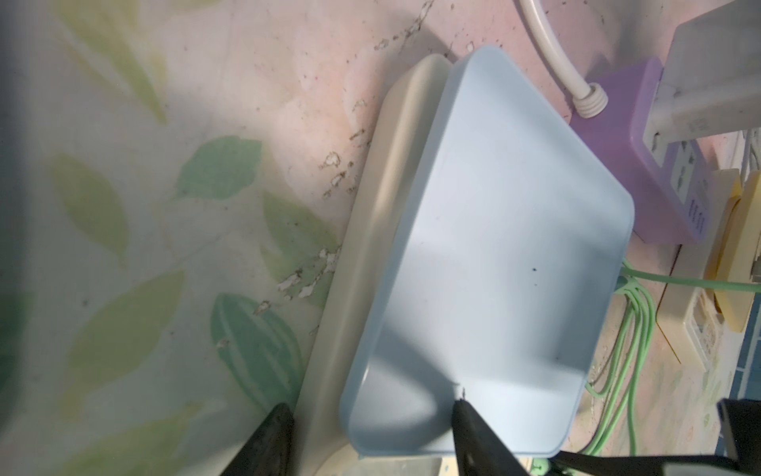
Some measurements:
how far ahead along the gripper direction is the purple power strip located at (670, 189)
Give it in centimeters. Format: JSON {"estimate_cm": 9.9}
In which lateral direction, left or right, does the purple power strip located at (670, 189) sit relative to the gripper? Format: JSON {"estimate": "right"}
